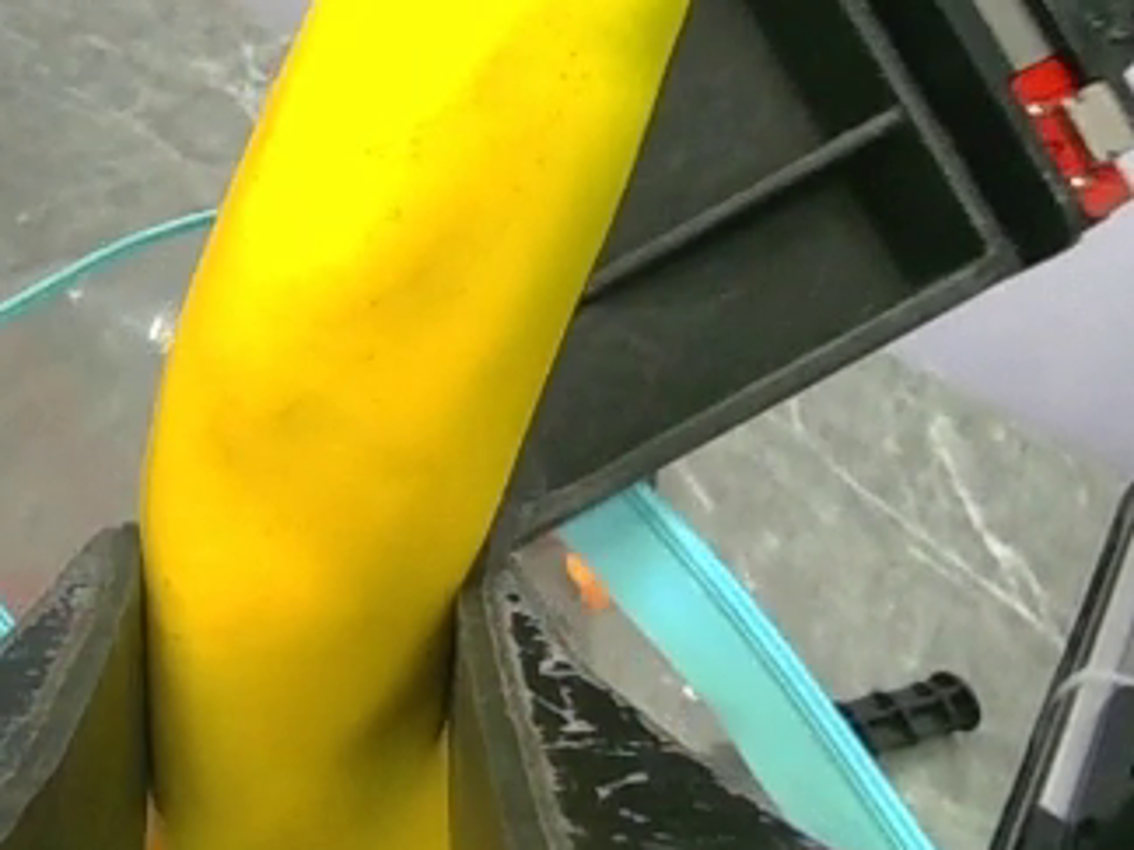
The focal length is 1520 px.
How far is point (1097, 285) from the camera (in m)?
0.680
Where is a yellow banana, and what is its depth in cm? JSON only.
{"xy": [432, 173], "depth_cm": 10.8}
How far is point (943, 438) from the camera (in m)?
0.673
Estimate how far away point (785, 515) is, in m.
0.596
